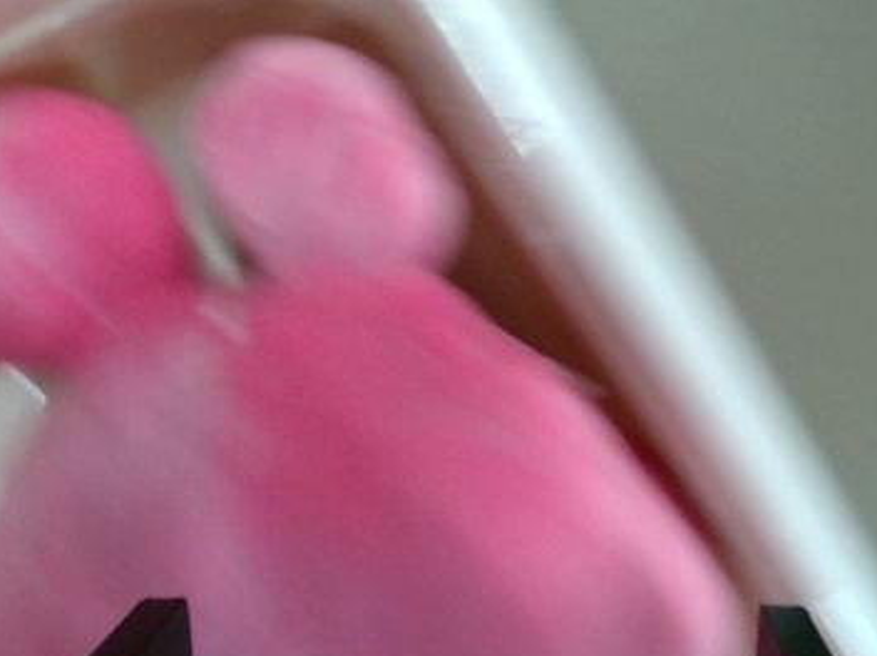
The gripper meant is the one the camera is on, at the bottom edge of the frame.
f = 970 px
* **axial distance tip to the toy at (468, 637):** 26mm
